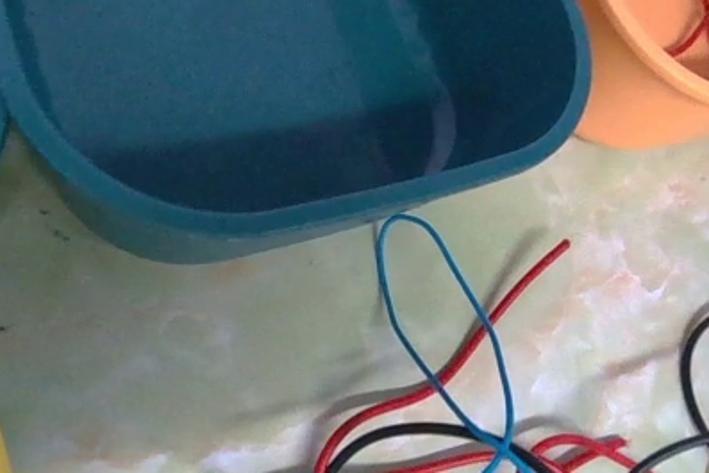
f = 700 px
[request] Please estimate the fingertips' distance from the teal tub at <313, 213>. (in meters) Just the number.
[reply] 0.069
